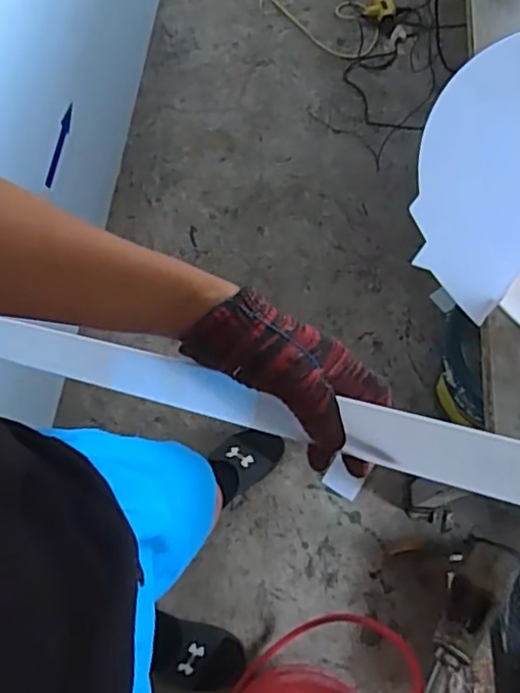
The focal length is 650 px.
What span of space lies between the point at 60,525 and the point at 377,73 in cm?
168.8

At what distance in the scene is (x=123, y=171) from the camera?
176.6 cm

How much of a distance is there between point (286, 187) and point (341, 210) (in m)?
0.162

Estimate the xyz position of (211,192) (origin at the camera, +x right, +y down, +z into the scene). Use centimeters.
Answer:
(-12.1, -41.1, 169.3)

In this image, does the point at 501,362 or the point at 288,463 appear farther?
the point at 288,463

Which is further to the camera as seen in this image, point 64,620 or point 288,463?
point 288,463

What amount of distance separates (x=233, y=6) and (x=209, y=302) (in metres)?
1.722

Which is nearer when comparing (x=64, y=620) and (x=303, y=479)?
(x=64, y=620)

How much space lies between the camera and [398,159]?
66.30 inches

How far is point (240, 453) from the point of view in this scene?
1.419 meters

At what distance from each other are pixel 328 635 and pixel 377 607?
0.371 feet

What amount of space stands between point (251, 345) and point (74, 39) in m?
1.662

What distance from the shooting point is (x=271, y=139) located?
5.685 ft

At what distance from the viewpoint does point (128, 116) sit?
1.783 metres

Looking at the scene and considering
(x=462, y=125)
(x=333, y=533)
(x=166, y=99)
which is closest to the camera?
(x=462, y=125)

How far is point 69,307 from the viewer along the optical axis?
1.378 ft

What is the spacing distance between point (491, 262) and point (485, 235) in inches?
2.10

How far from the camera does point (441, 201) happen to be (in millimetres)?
1192

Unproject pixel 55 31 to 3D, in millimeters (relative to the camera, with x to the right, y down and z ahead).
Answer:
(-568, -892, 1811)

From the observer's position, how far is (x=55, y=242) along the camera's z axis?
0.399m

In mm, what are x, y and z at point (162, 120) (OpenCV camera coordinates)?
(-257, -618, 1735)

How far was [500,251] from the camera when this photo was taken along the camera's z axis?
118.7 centimetres

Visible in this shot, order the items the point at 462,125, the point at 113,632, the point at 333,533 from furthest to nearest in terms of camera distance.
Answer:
the point at 333,533
the point at 462,125
the point at 113,632
